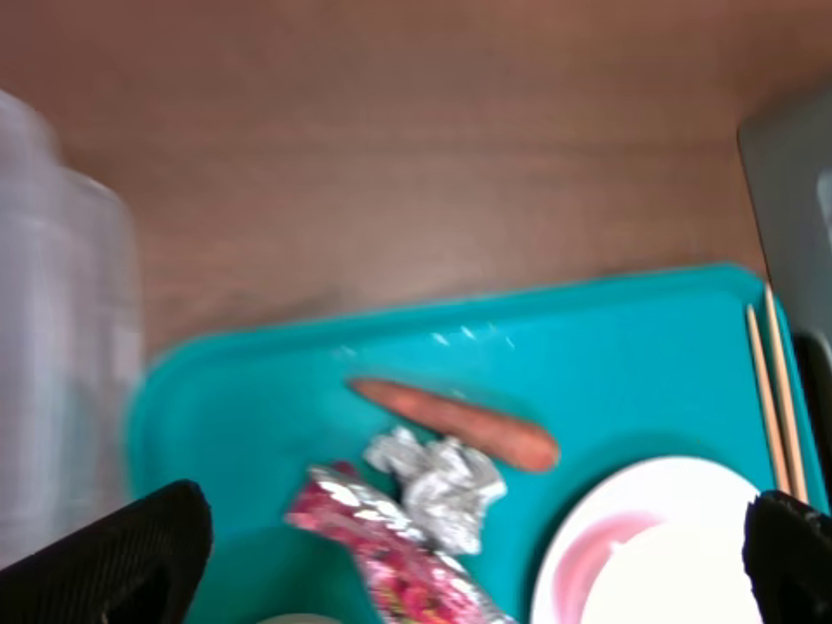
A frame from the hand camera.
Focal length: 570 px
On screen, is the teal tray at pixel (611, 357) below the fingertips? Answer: No.
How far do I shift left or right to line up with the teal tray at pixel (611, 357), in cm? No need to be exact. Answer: 9 cm to the right to line up with the teal tray at pixel (611, 357).
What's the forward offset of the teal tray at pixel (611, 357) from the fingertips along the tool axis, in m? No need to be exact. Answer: 0.25 m forward.
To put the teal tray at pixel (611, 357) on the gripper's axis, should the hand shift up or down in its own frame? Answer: For pointing at the teal tray at pixel (611, 357), the required vertical shift in the end effector's frame is down.
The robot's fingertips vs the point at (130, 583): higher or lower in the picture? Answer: In the picture, the robot's fingertips appear higher than the point at (130, 583).
